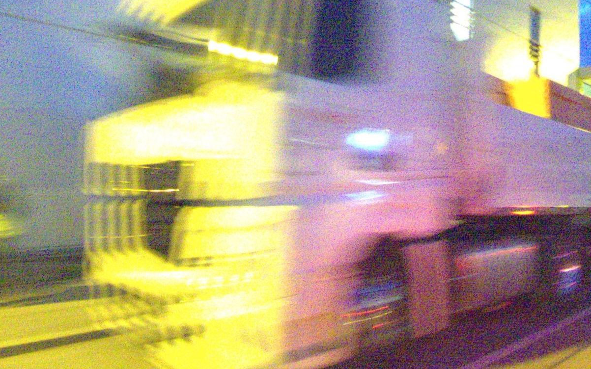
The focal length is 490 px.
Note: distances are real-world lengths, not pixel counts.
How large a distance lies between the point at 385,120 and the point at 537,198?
2695 mm

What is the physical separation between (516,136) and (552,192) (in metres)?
1.13

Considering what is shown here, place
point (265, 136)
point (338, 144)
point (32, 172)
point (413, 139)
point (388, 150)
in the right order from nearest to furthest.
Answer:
point (265, 136), point (338, 144), point (388, 150), point (413, 139), point (32, 172)

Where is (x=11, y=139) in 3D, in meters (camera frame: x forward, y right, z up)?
(7.78, -4.73, 0.73)

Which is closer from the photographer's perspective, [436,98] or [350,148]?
[350,148]

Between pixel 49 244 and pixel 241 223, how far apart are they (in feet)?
21.2

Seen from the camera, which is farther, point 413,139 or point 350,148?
point 413,139

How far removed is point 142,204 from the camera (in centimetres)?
403

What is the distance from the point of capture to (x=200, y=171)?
10.9 ft

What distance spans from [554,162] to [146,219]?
4757 millimetres

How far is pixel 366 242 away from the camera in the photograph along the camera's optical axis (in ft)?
16.0

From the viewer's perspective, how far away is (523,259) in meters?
5.64

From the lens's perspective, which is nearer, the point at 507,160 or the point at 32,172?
the point at 507,160

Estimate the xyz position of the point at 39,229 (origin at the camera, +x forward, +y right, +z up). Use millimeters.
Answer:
(8090, -4415, -754)

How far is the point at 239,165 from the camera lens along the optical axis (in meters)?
3.08

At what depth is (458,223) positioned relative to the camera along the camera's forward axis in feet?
22.1

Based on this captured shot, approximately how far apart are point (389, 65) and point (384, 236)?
1541mm

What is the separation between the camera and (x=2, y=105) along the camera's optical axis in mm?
7623

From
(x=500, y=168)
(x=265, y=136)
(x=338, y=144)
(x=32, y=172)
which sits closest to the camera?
(x=265, y=136)

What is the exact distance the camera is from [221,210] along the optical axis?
3247 mm

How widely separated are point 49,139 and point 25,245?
5.87ft

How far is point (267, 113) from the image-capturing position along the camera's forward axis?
3.23m

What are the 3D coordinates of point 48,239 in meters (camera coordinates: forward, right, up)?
(8.20, -4.30, -0.92)
